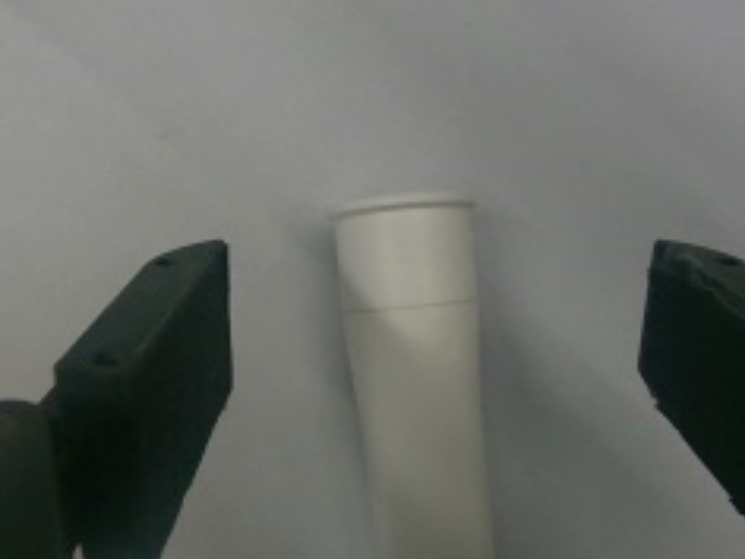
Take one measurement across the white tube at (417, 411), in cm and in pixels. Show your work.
Actual span ≈ 2.1 cm
Edges: (358, 415), (481, 407)
Span in the image = √((481 - 358)² + (415 - 407)²) = 123 px
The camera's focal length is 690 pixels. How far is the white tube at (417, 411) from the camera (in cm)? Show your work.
Depth = focal length × actual span / span in the image = 690 × 2.1 / 123 = 11.8 cm
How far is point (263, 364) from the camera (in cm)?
13.4
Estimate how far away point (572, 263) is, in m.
0.136
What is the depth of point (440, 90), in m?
0.139
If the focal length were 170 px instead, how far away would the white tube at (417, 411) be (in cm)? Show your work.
Depth = focal length × actual span / span in the image = 170 × 2.1 / 123 = 2.9 cm
